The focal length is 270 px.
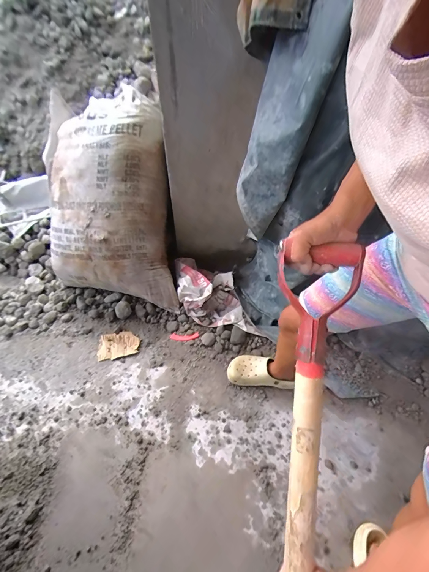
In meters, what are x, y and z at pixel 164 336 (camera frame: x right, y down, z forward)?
(-0.204, 0.205, 1.091)

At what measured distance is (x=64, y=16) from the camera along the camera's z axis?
4.725ft

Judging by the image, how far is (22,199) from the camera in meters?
1.323

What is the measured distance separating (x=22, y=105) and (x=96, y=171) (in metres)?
1.006

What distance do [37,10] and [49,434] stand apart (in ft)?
6.693

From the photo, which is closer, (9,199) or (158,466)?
(158,466)

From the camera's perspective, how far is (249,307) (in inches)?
44.65

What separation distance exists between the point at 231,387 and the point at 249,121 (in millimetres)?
933

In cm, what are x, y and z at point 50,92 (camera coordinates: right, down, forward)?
(-76.0, -89.7, 123.9)

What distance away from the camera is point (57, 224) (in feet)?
3.285

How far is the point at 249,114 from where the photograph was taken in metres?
0.899

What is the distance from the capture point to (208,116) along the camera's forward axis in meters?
0.878

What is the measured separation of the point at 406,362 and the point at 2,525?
1358mm

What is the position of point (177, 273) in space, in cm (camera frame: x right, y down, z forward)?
(-17.4, -5.8, 125.7)

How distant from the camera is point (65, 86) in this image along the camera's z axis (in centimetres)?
133.8

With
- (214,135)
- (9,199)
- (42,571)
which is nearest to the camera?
(42,571)

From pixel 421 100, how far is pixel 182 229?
1110 millimetres

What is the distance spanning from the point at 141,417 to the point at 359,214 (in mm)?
868

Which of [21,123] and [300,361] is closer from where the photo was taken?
[300,361]

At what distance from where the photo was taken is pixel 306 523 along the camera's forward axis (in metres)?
0.316

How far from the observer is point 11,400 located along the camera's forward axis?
3.077 feet

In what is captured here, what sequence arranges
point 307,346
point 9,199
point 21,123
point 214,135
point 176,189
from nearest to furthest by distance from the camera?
point 307,346
point 214,135
point 176,189
point 9,199
point 21,123

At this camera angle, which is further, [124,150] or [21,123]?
[21,123]
